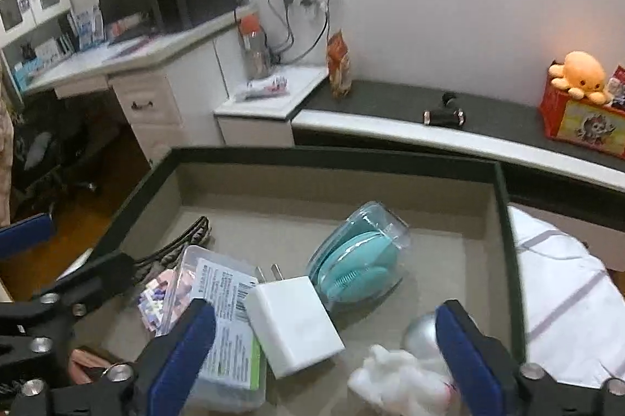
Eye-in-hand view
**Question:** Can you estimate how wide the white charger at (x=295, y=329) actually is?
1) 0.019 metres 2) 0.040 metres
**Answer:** 2

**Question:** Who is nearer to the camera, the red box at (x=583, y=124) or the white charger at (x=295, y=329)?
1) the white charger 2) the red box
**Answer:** 1

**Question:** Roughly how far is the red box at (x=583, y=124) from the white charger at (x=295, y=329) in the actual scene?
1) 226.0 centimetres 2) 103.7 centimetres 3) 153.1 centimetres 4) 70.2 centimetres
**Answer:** 2

